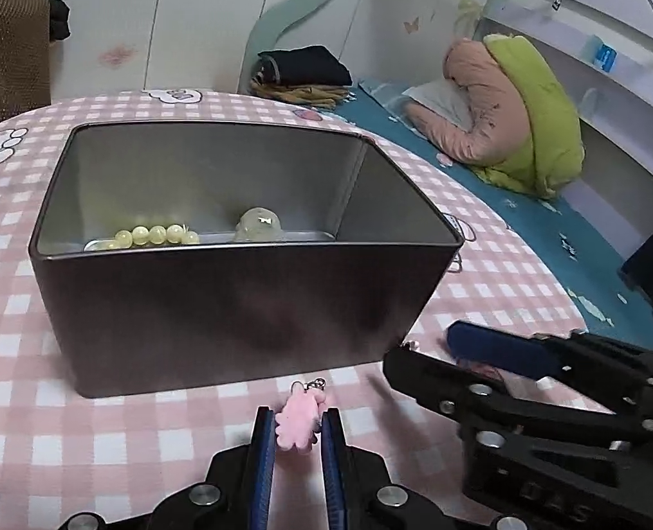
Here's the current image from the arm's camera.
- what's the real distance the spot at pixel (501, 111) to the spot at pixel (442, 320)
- 126.9 centimetres
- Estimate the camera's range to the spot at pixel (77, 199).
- 14.9 centimetres
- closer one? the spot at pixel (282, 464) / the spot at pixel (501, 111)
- the spot at pixel (282, 464)
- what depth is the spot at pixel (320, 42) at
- 145.7 centimetres
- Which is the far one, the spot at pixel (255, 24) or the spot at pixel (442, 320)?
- the spot at pixel (255, 24)
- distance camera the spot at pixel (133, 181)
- 16.9 centimetres
